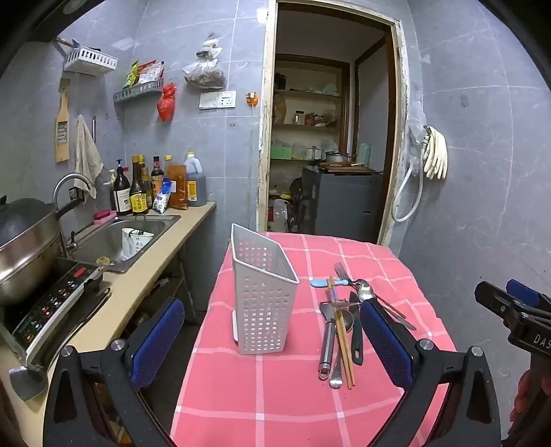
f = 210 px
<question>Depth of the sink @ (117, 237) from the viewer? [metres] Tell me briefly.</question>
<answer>About 0.74 metres from the camera.</answer>
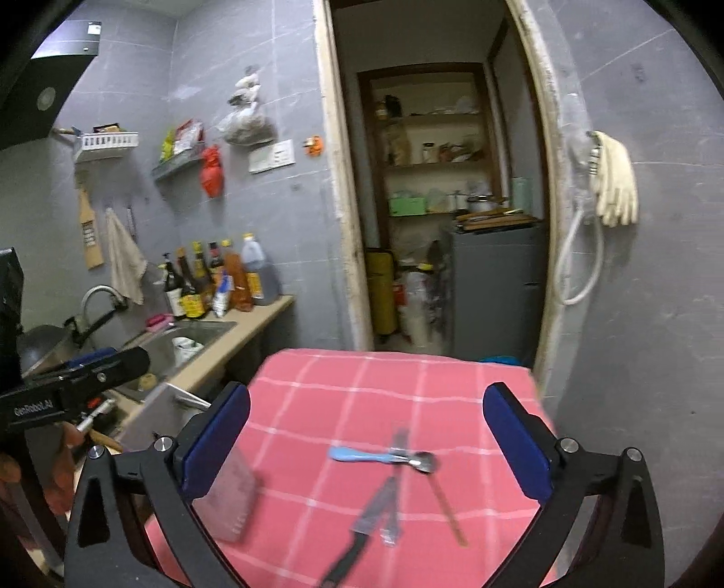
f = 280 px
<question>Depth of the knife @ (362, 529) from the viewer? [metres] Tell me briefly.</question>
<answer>About 0.24 metres from the camera.</answer>
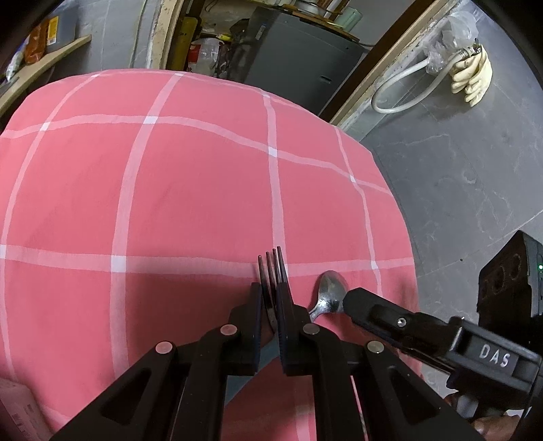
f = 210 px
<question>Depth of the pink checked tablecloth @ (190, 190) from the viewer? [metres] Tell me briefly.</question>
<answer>About 0.12 metres from the camera.</answer>
